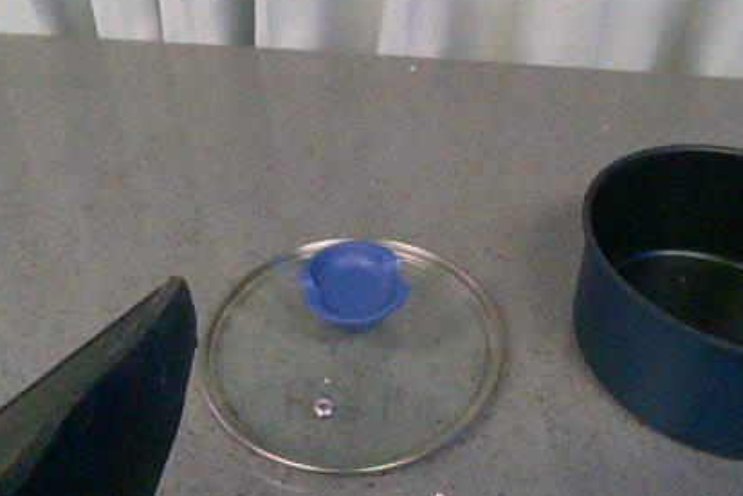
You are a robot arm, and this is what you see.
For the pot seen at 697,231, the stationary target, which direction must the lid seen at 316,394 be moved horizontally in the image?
Right
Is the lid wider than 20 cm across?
No
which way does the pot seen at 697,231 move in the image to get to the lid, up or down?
Down
